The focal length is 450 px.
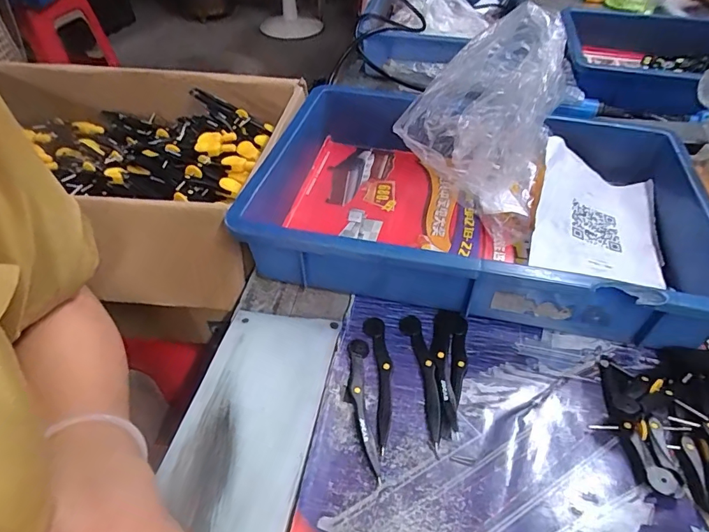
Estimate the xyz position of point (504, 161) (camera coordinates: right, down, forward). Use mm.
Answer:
(160, -112, 474)

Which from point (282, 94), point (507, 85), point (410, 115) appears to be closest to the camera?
point (507, 85)

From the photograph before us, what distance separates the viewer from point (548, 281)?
34.3 cm

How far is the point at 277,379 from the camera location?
1.179 ft

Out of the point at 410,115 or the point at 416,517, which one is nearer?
the point at 416,517

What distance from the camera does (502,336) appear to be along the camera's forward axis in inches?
15.66

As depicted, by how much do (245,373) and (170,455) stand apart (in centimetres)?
7.4

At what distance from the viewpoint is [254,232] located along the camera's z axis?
0.38 metres

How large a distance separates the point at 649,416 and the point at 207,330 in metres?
0.47

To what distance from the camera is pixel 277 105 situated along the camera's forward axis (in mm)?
609

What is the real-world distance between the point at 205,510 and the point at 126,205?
0.903ft

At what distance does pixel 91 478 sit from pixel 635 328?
1.309ft

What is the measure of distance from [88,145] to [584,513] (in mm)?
664

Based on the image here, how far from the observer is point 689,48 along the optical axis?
0.75 meters

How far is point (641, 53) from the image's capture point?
2.536 feet

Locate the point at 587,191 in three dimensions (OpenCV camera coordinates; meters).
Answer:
(0.264, -0.084, 0.499)

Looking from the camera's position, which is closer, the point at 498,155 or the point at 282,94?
the point at 498,155

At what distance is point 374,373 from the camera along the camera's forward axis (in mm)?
371

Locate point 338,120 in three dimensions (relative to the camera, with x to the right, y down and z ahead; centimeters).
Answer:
(-2.0, -18.1, 56.8)

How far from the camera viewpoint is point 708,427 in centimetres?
31.3

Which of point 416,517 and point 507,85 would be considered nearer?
point 416,517

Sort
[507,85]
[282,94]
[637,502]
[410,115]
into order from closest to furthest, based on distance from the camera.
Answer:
[637,502], [507,85], [410,115], [282,94]

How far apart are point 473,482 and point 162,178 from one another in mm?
410
